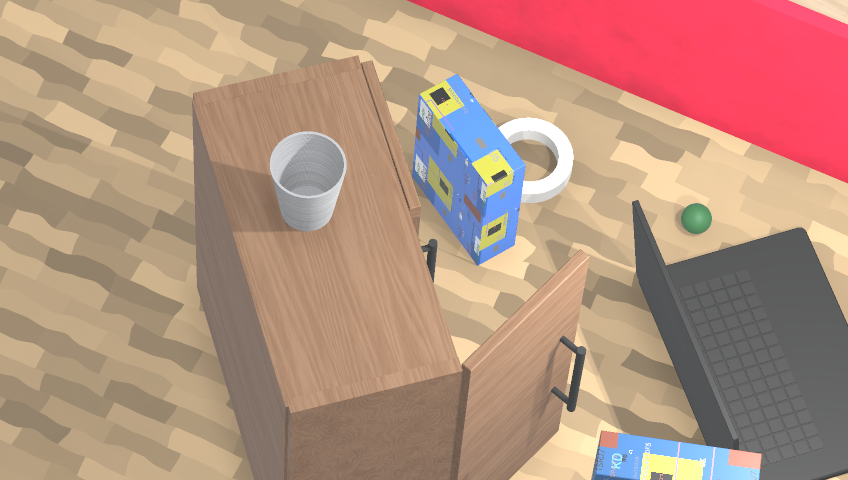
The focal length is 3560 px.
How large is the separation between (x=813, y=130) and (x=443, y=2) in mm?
521

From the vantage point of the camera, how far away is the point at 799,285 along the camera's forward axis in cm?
453.1

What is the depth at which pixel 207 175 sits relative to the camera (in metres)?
4.122

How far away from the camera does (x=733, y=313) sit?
450.7cm

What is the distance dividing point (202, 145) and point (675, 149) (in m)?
0.788

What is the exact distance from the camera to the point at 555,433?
174.26 inches

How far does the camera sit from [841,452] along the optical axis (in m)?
4.422

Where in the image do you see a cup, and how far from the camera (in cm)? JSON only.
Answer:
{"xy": [307, 178], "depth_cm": 403.5}

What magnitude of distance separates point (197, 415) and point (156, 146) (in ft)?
1.276

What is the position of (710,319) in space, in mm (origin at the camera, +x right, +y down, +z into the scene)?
(362, 101, 4501)

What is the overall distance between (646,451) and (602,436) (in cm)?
5.4

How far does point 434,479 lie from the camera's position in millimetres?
4188

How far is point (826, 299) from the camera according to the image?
452.3 centimetres

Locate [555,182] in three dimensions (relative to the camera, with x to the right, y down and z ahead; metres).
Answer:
(0.169, -0.074, 4.573)

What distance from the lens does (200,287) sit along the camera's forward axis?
175.87 inches

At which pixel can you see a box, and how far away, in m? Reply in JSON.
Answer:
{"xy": [467, 169], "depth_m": 4.388}

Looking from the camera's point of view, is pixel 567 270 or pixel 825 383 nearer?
pixel 567 270

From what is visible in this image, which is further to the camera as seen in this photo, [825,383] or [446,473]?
[825,383]
